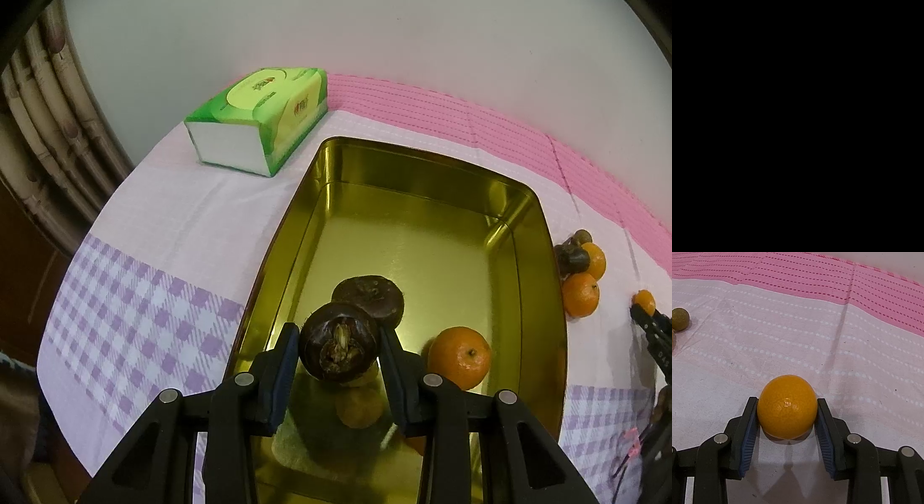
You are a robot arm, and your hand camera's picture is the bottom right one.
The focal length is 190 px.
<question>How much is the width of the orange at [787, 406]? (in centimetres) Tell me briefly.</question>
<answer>Looks like 3.5 cm.</answer>
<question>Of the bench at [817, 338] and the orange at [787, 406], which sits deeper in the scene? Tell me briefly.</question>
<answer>It's the bench.</answer>
